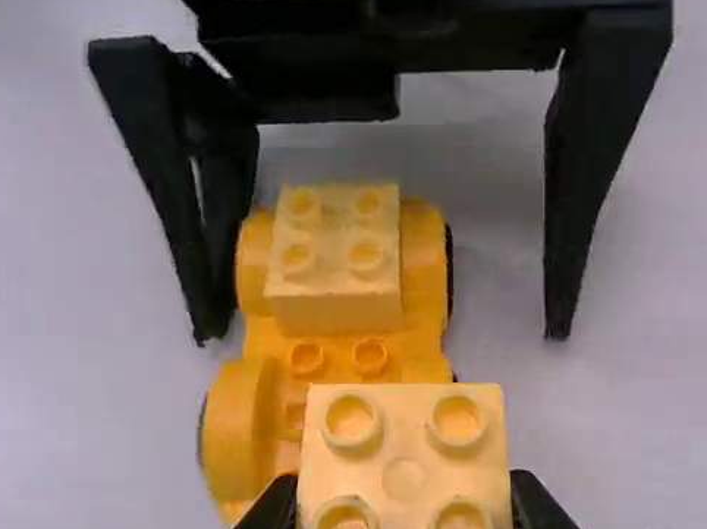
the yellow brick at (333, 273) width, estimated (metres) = 0.033
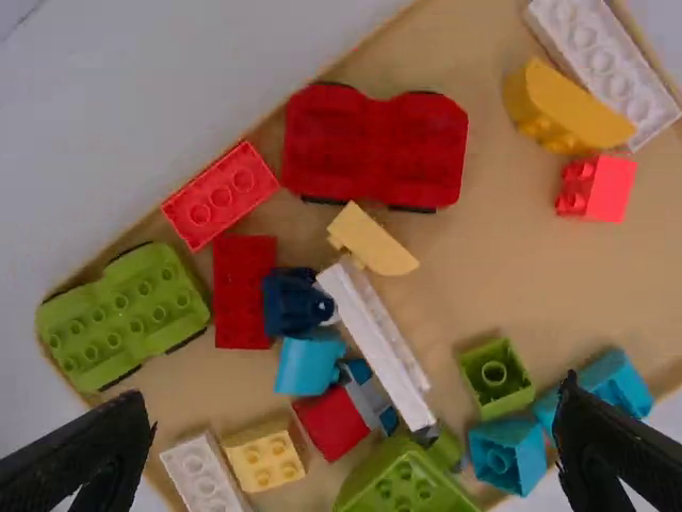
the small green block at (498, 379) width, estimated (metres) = 0.031
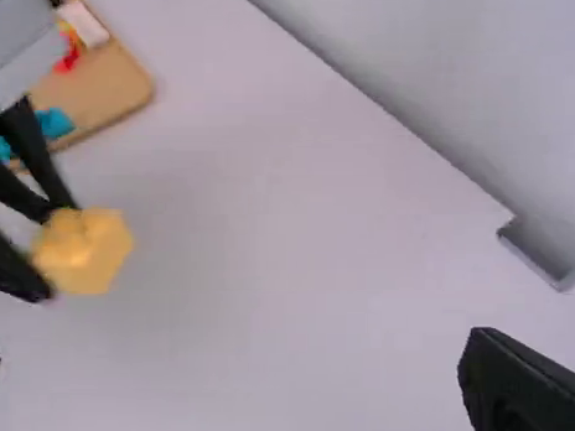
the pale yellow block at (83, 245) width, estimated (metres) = 0.036
